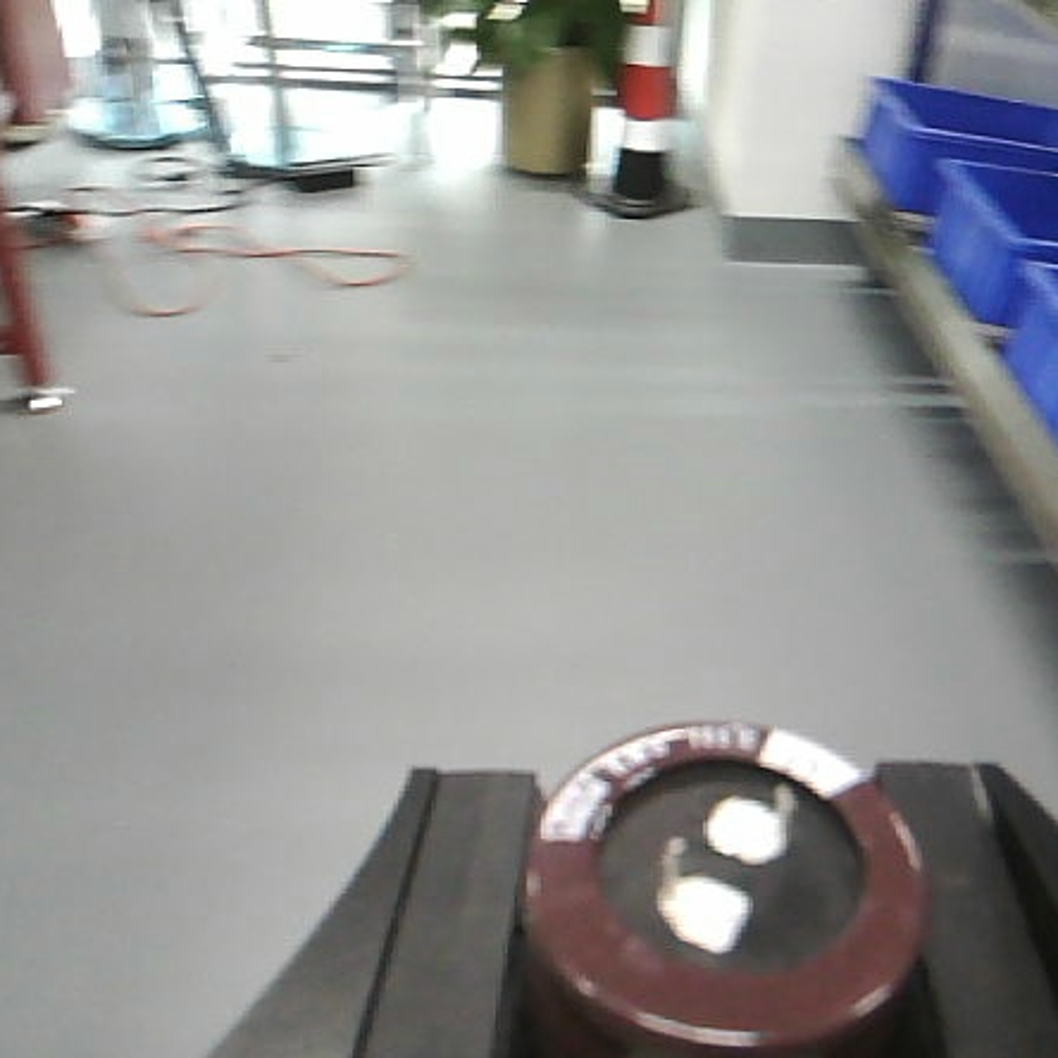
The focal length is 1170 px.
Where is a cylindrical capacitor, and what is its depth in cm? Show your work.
Position in the image: (727, 916)
Endpoints: (527, 932), (920, 932)
Size in pixels = 920 - 527 = 393 px
Real size ≈ 3.2 cm
Depth = focal length × real size / size in pixels = 1170 × 3.2 / 393 = 9.5 cm
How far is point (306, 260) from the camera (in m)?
2.61
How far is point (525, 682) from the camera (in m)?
1.61
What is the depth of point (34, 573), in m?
1.71
